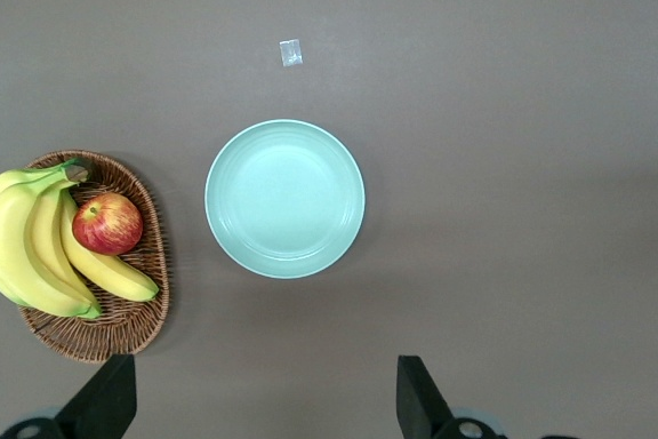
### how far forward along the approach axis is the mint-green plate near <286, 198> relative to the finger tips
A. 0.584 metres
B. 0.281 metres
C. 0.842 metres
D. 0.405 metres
D. 0.405 metres

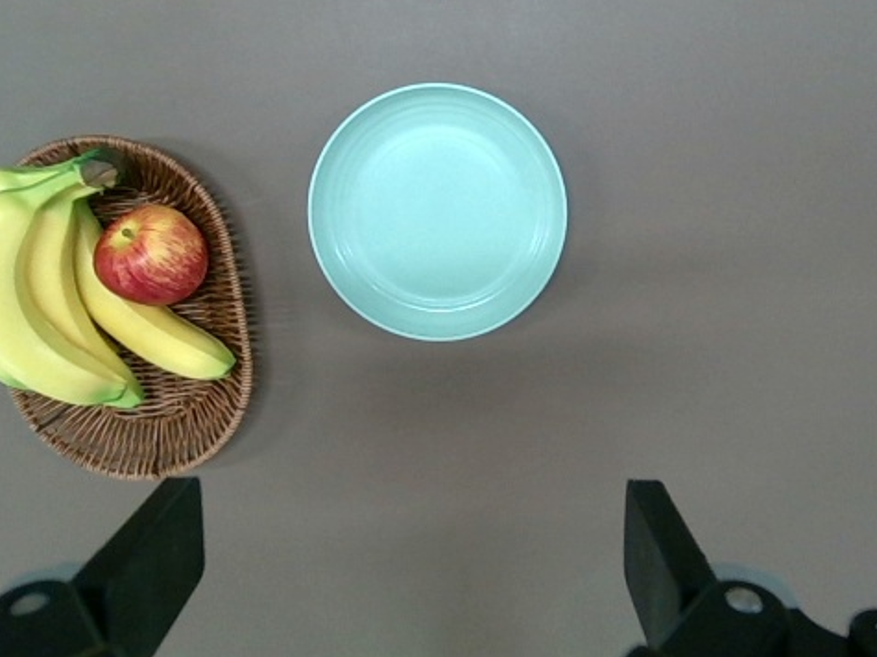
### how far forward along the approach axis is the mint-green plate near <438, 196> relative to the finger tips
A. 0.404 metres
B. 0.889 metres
A. 0.404 metres

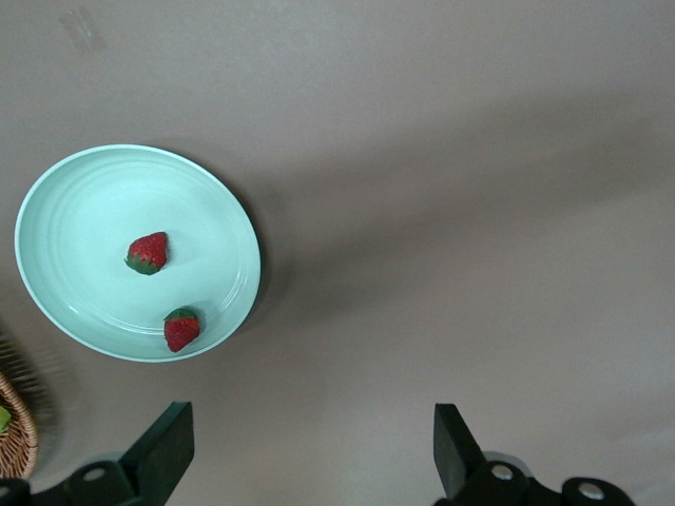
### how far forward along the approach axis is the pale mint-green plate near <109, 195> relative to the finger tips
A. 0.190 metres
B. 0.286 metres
A. 0.190 metres

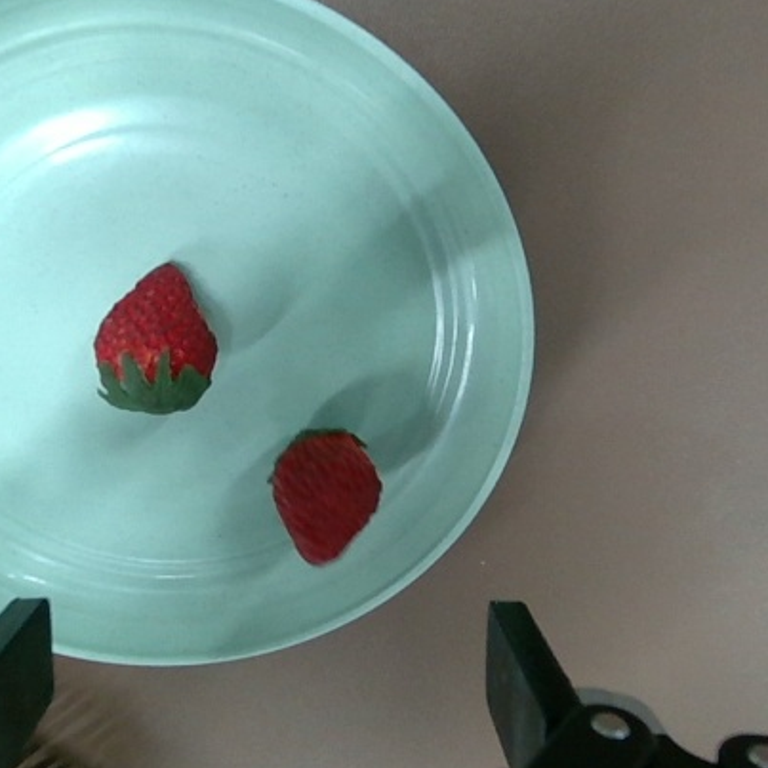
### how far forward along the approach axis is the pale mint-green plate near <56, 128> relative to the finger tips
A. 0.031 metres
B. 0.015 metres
A. 0.031 metres

